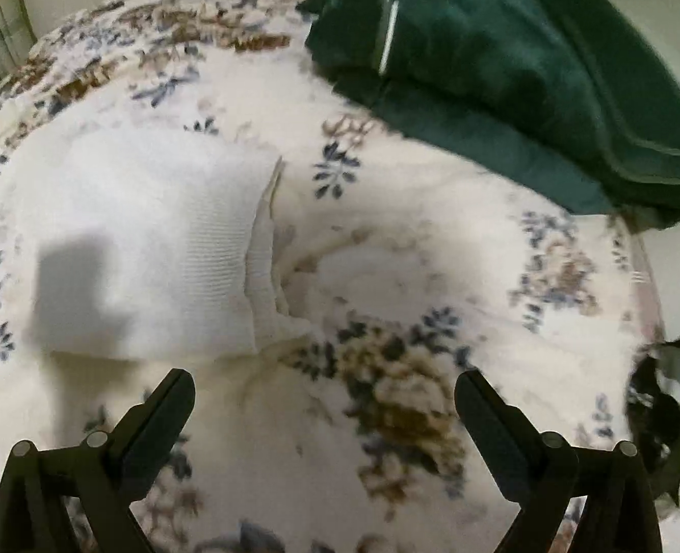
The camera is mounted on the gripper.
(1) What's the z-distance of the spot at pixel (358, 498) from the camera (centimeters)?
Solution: Approx. 20.5 cm
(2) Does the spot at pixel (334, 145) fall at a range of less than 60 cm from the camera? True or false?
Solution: True
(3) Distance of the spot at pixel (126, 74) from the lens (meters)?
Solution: Approx. 0.319 m
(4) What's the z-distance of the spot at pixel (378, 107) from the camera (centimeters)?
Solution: Approx. 35.5 cm
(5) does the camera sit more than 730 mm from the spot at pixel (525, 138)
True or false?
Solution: False
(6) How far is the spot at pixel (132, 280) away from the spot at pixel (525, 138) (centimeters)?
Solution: Approx. 48.0 cm
